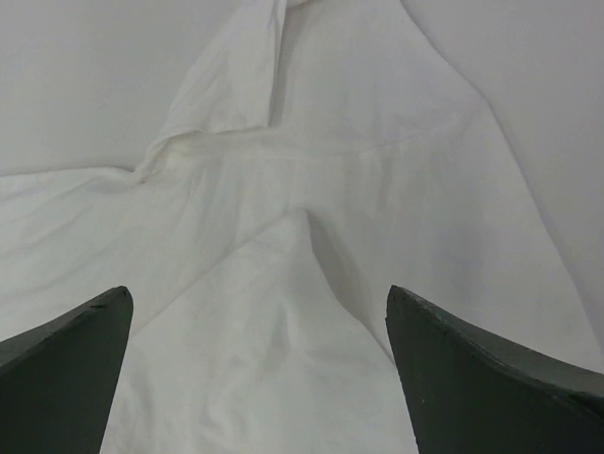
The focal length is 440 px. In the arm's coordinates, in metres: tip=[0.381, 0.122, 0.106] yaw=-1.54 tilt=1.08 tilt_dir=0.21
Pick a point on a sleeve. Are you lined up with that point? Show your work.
Sleeve: pixel (240, 92)
Where the gripper would land if lowered vertically: (315, 305)
Gap right in the image ≈ -0.042 m
Gap up in the image ≈ 0.128 m
Image right, in the arm's axes = (cos(yaw), sin(yaw)) = (cos(-1.54), sin(-1.54)) = (0.031, -1.000)
Image up, in the arm's axes = (-sin(yaw), cos(yaw)) = (1.000, 0.031)
Move = gap right × image right + gap up × image up = -0.042 × (0.031, -1.000) + 0.128 × (1.000, 0.031) = (0.127, 0.046) m
New position = tip + move = (0.381, 0.122) + (0.127, 0.046) = (0.508, 0.168) m
Distance to move = √(0.127² + 0.046²) = 0.135 m
Lined up (within 0.02 m)? 0.135 ≥ 0.02, so no
